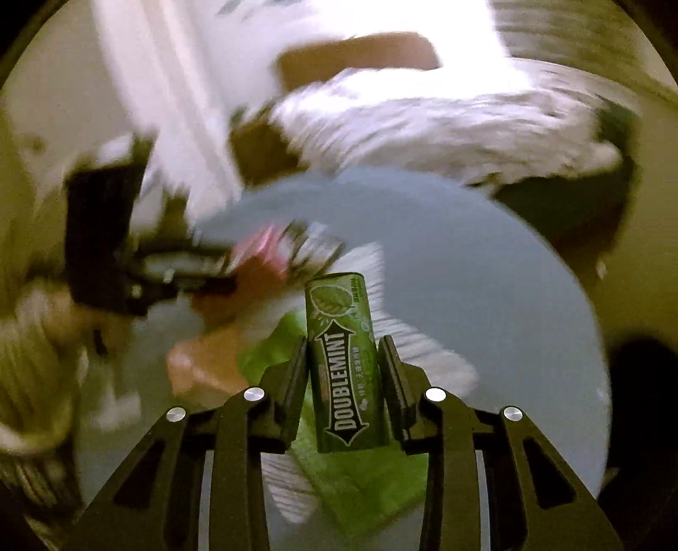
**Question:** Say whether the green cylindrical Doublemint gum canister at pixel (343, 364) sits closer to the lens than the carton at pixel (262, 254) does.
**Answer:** Yes.

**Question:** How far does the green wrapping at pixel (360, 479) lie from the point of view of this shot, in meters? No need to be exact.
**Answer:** 0.11 meters.

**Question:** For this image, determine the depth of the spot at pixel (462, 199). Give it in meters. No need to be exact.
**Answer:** 0.24 meters.

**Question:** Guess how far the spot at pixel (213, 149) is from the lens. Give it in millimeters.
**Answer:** 1311 millimeters.

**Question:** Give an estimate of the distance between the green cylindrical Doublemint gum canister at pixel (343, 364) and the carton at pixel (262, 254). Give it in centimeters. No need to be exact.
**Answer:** 11 centimeters.

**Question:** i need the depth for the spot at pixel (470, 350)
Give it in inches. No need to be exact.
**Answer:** 6 inches.

